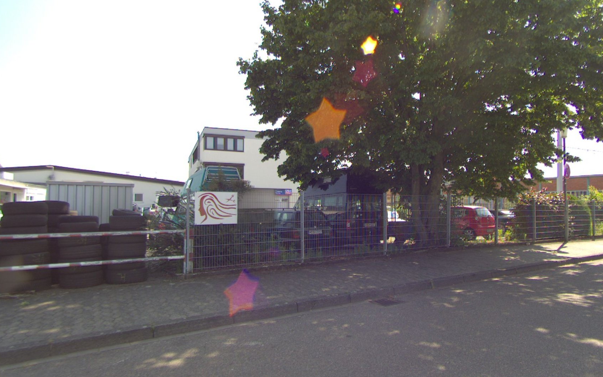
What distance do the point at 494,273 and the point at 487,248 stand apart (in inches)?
120

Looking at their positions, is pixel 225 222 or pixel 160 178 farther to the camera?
pixel 160 178

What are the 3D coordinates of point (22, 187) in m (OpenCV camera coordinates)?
(-24.91, -0.05, 31.05)

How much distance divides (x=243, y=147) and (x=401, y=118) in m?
37.8

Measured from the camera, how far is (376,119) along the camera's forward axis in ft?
33.9

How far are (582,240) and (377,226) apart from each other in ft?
31.0

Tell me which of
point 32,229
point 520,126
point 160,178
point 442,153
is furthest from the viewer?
point 160,178

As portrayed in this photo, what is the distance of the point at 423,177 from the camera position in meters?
13.6

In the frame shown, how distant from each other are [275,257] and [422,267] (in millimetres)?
3379

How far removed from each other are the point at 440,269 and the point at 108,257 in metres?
6.59

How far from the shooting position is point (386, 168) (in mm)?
11924

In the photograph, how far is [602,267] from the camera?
27.3 feet

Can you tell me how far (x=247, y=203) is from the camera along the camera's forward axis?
23.1 feet

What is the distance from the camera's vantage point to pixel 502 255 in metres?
9.38

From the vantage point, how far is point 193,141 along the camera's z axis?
5514 centimetres

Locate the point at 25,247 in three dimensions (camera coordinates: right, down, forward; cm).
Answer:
(-430, 88, 539)

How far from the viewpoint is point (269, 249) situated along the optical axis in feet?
27.2

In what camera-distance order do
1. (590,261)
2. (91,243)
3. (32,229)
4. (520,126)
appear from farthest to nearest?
(520,126), (590,261), (91,243), (32,229)

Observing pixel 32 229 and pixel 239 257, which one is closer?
pixel 32 229

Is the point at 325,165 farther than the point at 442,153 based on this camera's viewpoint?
No

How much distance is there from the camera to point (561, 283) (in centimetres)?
661

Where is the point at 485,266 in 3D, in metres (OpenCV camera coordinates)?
(4.21, 1.70, 7.98)

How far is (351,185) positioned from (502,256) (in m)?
4.81
